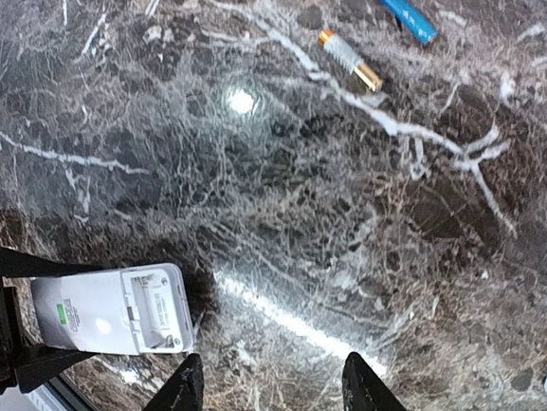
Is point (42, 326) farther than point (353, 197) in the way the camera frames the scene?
Yes

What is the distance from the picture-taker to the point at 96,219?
8.67 inches

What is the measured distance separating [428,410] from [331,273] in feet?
0.359

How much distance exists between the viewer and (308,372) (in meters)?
0.177

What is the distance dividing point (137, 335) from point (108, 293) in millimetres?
32

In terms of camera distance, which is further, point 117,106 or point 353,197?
point 117,106

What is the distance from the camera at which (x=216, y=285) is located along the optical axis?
191mm

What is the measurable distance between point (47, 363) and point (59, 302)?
4.5 cm

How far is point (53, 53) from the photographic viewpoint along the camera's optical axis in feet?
0.766

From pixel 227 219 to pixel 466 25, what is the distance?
0.577ft

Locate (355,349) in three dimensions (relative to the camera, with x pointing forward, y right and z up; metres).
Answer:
(0.167, 0.047, -0.081)

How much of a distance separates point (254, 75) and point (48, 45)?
23.1cm

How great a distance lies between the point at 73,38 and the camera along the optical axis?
22.4cm

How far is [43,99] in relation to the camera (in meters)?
0.239

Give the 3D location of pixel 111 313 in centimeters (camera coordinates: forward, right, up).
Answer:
(18.1, -10.3, -6.9)

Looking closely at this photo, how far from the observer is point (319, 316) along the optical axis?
0.173 meters

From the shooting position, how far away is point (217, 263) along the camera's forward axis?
0.190 meters

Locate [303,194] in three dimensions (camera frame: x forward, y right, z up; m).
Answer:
(0.171, 0.016, 0.006)

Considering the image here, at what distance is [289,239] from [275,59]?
10.1cm

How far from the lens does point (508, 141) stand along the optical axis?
0.136 m

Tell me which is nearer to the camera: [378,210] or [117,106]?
[378,210]
